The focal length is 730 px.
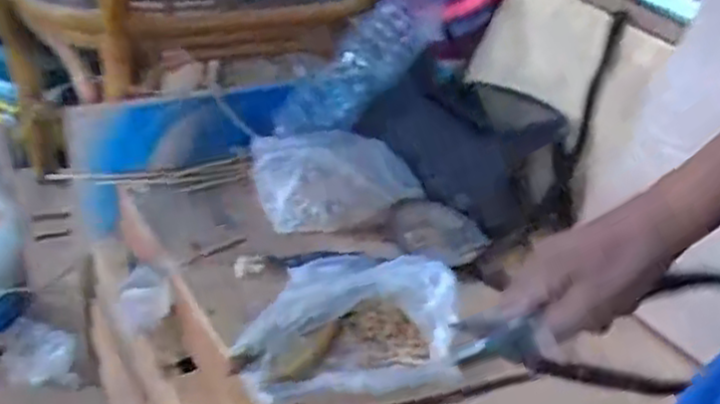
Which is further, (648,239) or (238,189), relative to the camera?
(238,189)

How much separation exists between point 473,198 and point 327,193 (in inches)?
6.26

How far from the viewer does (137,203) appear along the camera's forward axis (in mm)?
716

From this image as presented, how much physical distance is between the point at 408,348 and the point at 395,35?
15.18 inches

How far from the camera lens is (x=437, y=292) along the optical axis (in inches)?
24.09

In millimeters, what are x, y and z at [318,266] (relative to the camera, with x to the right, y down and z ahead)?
(-38, 58, 654)

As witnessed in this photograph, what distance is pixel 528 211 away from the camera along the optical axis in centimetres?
79.5

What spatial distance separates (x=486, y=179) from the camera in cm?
78.6

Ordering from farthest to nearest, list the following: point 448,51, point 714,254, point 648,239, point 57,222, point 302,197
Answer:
point 57,222 > point 448,51 > point 302,197 > point 714,254 > point 648,239

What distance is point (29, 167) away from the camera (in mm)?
1412

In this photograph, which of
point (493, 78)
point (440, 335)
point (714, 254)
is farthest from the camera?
point (493, 78)

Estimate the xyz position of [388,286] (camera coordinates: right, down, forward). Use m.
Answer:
(0.024, 0.071, 0.616)

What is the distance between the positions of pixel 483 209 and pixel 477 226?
0.04 meters

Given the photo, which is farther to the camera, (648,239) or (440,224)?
(440,224)

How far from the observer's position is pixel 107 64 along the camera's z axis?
2.858ft

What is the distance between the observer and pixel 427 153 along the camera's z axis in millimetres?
792

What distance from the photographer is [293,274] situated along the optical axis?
0.65 m

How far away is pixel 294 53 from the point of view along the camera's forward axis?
1.07 meters

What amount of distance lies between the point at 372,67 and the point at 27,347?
21.95 inches

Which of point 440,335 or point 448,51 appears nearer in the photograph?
point 440,335

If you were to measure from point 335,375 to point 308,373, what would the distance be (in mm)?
21

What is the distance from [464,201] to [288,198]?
186mm

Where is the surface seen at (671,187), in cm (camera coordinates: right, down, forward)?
(19.0, -0.9, 45.1)
